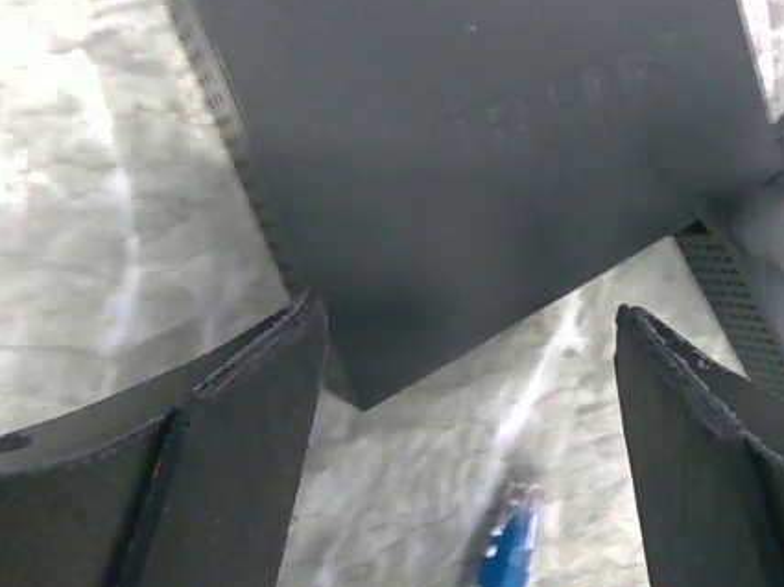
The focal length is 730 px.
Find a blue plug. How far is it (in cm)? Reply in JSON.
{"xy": [506, 563], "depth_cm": 19.6}
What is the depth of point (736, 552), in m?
0.076
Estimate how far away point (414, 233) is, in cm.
16.7
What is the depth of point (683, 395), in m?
0.097
